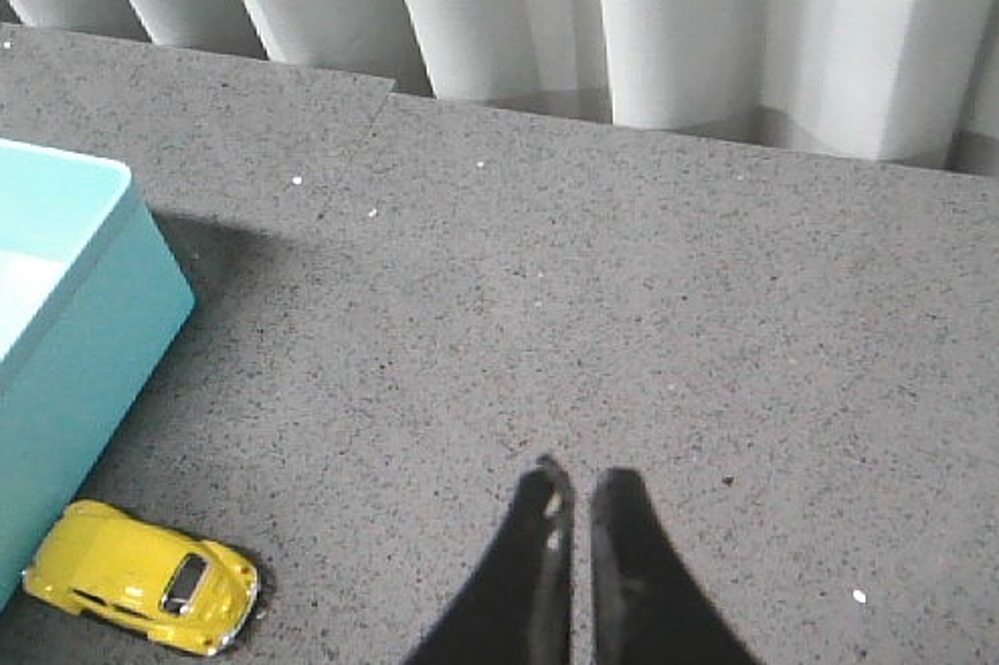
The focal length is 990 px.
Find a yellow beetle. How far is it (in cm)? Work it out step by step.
Pixel: (185, 591)
Opposite edges: (44, 543), (248, 614)
Apparent size = √((248 - 44)² + (614 - 543)²) = 216 px
True size ≈ 10.0 cm
Depth = focal length · true size / apparent size = 990 · 10.0 / 216 = 45.8 cm
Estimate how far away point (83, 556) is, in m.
0.438
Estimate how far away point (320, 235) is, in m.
0.584
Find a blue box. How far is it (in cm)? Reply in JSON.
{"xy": [53, 294], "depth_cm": 44.5}
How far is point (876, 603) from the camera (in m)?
0.423
